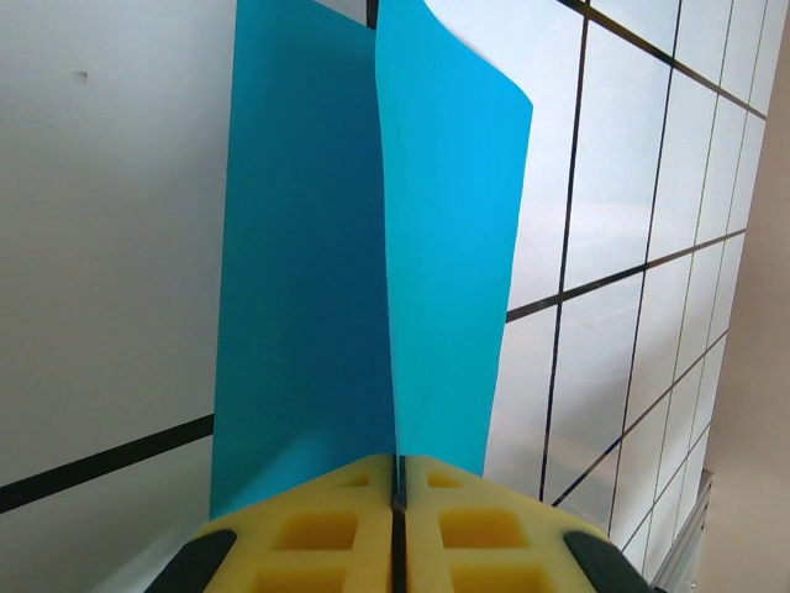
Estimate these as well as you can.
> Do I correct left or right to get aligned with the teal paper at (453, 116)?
right
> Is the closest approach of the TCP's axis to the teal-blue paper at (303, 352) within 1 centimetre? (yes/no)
No
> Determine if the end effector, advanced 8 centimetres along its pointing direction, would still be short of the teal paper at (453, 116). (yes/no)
No
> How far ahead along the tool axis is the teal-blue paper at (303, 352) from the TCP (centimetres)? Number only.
1.7
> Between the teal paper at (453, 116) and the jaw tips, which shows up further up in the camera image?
The teal paper at (453, 116)
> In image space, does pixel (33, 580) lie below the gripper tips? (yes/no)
Yes
